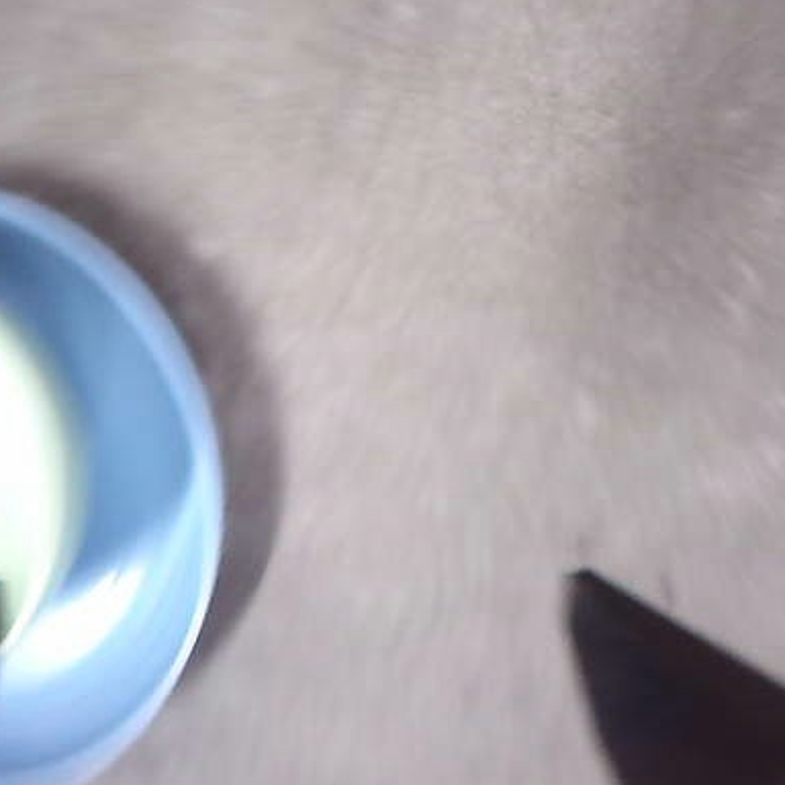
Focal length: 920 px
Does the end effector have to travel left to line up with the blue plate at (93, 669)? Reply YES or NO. YES
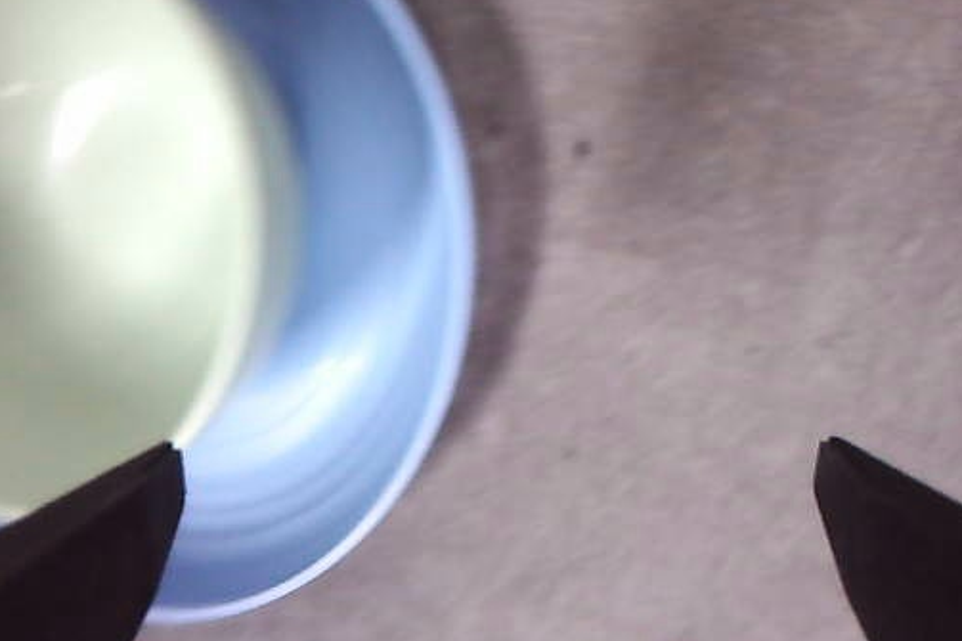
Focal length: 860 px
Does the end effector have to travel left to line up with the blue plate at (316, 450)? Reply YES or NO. YES
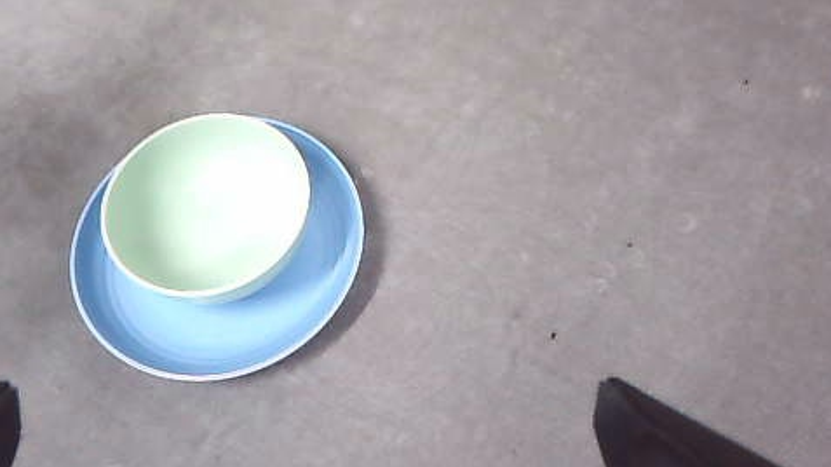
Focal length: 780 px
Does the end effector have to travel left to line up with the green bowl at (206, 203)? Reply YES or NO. YES
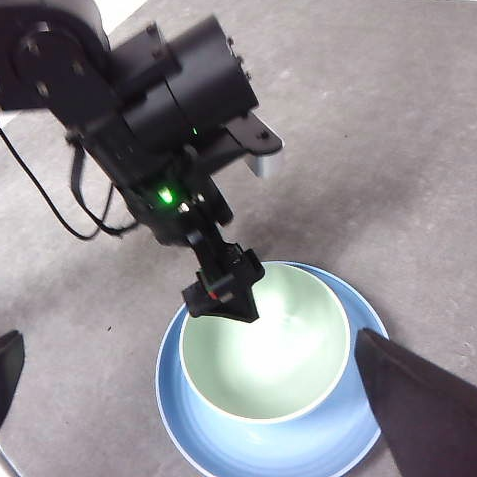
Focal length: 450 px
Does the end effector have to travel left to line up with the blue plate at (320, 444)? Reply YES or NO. NO
